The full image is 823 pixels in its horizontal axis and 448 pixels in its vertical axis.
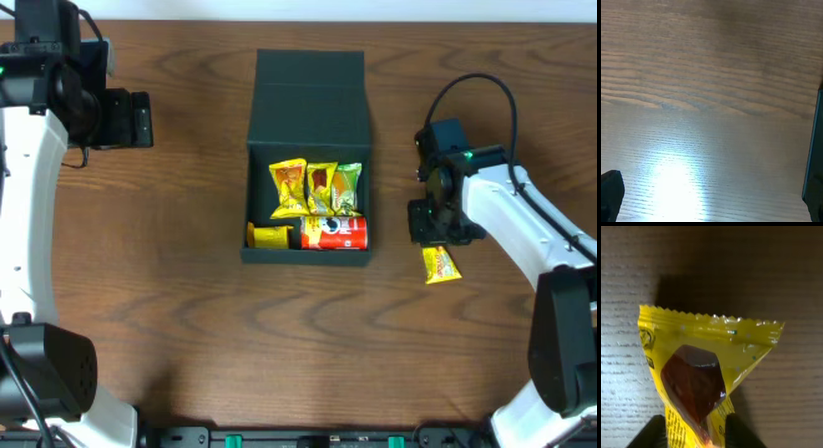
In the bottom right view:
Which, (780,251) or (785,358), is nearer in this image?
(780,251)

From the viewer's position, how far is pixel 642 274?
106 millimetres

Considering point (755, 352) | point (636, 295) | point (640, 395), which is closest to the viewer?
point (755, 352)

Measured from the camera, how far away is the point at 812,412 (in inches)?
5.98

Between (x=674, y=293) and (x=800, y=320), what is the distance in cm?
6.4

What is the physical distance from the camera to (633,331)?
11.5cm

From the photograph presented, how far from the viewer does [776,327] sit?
0.084 metres

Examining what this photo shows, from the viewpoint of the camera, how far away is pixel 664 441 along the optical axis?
89mm

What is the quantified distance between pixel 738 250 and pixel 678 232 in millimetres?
27

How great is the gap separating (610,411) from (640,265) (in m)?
0.081

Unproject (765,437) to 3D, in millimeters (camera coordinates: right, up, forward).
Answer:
(33, -63, 155)

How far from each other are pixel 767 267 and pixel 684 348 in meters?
0.057

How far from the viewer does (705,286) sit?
4.41 inches

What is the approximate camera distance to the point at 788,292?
11.9 centimetres

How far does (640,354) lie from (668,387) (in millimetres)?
40

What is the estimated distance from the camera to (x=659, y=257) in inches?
4.10

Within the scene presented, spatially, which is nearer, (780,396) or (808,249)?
(808,249)

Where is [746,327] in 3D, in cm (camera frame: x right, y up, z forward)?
(1.1, 0.3, 8.4)

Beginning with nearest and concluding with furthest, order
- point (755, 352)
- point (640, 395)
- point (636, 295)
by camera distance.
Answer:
point (755, 352)
point (636, 295)
point (640, 395)

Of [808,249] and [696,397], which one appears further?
[808,249]

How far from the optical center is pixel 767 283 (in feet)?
0.381

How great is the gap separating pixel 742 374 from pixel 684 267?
53mm

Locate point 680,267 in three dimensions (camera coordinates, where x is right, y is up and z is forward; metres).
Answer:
(-0.014, 0.030, 0.107)
